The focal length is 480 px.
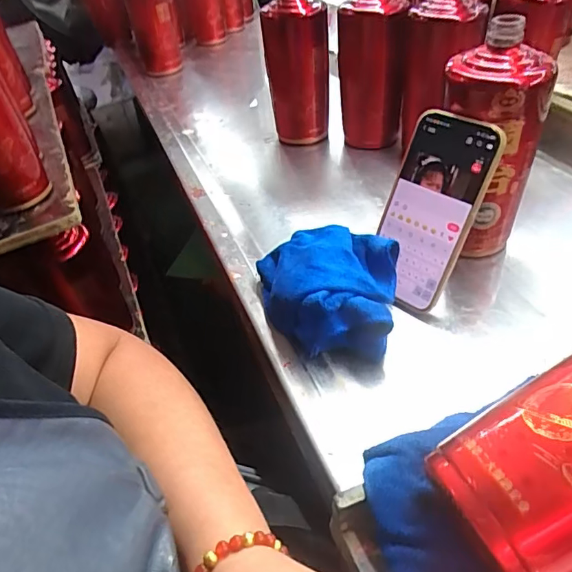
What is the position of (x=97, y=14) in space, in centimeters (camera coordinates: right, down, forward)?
(-41.4, -59.5, 108.4)

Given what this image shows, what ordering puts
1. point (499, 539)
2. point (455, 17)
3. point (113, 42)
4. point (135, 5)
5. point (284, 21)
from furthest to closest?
1. point (113, 42)
2. point (135, 5)
3. point (284, 21)
4. point (455, 17)
5. point (499, 539)

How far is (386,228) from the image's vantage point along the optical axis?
439mm

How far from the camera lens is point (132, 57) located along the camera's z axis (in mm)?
987

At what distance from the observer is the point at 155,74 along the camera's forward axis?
901 millimetres

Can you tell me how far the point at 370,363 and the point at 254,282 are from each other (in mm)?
144

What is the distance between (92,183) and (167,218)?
0.47 metres

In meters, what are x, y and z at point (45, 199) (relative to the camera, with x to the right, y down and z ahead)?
(-0.266, -0.096, 0.542)

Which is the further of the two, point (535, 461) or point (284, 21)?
point (284, 21)

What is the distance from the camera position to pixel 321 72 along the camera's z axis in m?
0.61

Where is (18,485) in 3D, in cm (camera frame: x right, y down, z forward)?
(-9.9, 7.4, 17.9)

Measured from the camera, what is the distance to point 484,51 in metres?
0.39

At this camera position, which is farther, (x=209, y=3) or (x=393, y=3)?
(x=209, y=3)

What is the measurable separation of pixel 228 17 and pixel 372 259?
80.9 cm

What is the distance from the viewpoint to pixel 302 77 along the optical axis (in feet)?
2.02

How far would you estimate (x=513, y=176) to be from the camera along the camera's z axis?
0.41m

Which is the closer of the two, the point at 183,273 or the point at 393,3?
the point at 393,3

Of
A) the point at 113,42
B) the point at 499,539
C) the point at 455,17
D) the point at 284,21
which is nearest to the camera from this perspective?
the point at 499,539

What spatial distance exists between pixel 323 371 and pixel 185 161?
410 millimetres

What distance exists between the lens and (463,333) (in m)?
0.42

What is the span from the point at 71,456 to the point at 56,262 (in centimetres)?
37.7

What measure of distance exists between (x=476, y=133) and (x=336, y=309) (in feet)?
0.57

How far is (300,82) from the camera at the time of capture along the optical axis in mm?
626
